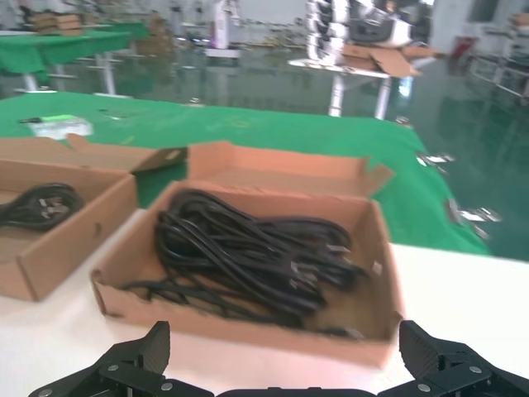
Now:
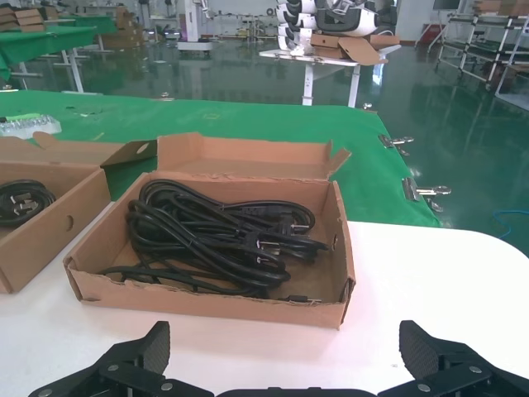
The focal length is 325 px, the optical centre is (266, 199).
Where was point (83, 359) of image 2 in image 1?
hidden
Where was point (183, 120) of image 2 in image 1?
[212, 127]
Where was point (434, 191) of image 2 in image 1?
[480, 216]
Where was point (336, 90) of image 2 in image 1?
[362, 101]
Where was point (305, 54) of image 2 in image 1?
[335, 64]
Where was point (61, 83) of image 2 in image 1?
[94, 85]
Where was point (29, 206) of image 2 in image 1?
[58, 209]
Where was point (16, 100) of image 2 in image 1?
[51, 101]
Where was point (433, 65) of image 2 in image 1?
[464, 79]
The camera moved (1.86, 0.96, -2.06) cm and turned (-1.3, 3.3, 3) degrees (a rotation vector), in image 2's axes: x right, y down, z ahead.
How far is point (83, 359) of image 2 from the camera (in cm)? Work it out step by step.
In image 1: hidden, so can't triangulate
Depth ≈ 25.4 cm
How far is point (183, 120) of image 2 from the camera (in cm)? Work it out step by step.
In image 1: (212, 127)
Lens distortion: small
Without the rotation = (212, 127) rotated by (1.3, -3.3, -3) degrees = (188, 122)
Disparity in x = 188 − 183 = 5 px, too small to triangulate
Depth ≈ 76.4 cm
